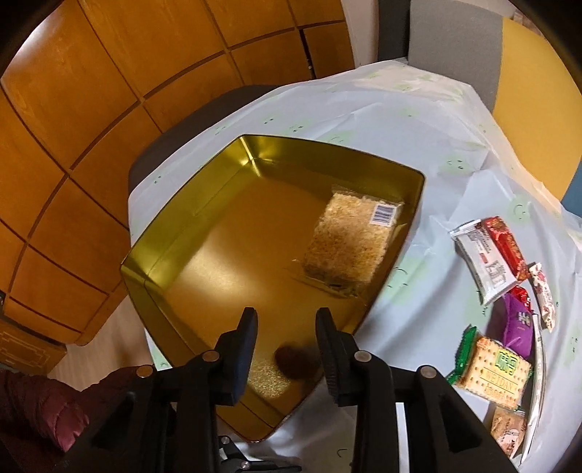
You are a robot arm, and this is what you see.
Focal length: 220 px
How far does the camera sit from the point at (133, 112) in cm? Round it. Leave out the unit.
54
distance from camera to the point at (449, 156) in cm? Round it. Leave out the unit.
24
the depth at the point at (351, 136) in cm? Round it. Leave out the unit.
31
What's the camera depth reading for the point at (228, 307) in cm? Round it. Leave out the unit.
23
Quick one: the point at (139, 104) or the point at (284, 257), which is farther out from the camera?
point at (139, 104)
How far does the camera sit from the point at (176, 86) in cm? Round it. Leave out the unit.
58
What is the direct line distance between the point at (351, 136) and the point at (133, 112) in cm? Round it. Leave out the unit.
76
